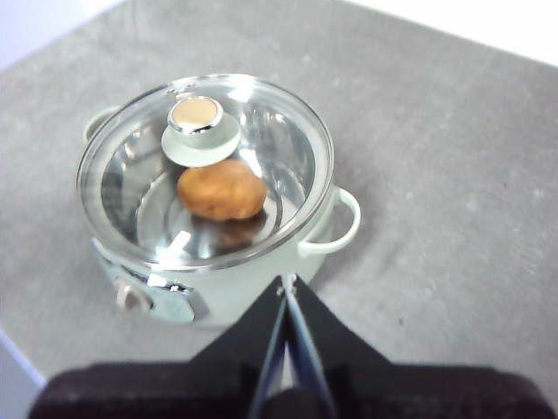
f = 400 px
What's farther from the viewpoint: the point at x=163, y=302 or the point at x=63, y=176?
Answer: The point at x=63, y=176.
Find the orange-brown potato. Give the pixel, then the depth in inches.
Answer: x=223, y=191, 15.8 in
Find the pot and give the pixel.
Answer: x=246, y=280
